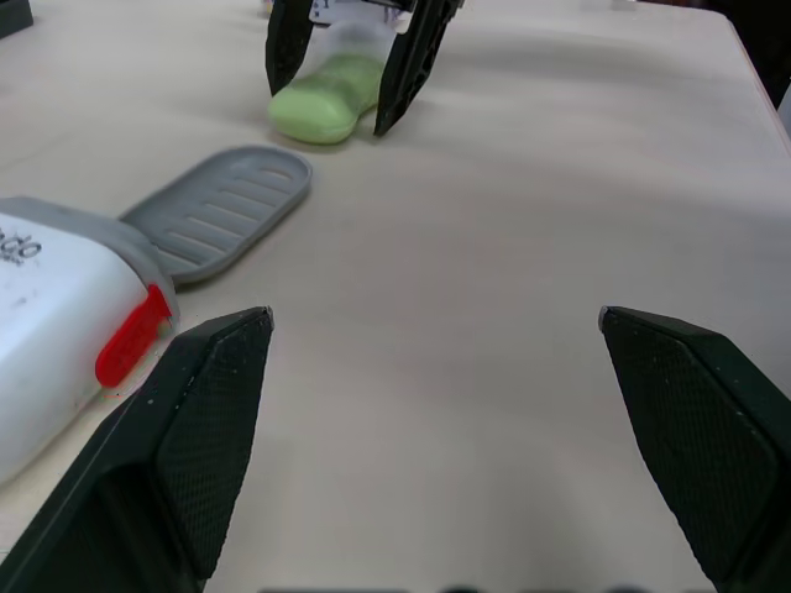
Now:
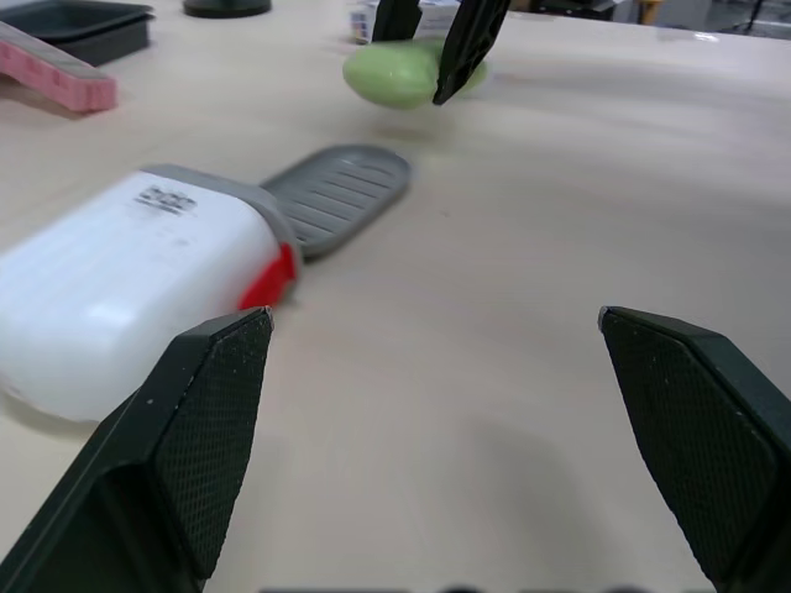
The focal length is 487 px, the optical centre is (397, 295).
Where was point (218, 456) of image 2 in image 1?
on the gripper
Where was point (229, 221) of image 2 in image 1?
[81, 268]
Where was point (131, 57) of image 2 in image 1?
[11, 38]
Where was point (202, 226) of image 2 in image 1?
[49, 277]
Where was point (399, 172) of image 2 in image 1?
[299, 175]
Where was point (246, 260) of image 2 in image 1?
[105, 309]
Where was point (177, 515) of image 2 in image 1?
on the gripper
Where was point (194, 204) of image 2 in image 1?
[39, 250]
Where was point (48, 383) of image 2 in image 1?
out of view
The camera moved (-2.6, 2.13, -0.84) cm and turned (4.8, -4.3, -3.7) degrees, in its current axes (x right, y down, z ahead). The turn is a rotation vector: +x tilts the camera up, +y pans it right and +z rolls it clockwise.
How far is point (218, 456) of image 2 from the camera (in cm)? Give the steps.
Match in image 1: it moves with the camera, so can't triangulate
Depth ≈ 7.2 cm
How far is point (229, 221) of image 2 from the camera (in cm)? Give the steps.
Match in image 1: (81, 268)
Lens distortion: small
With the camera's turn undone = (81, 268) rotated by (-4.8, 4.3, 3.7) degrees = (132, 291)
Disparity in x = 132 - 229 = -97 px
Pixels from centre = 132 - 397 = -265 px
Depth = (focal length · move right - pixels from centre · move ahead) / disparity = (487 · (-2.6) - (-265) · (-0.84)) / (-97) = (-1266.2 - 222.6) / (-97) = -1488.8 / (-97) = 15.3 cm
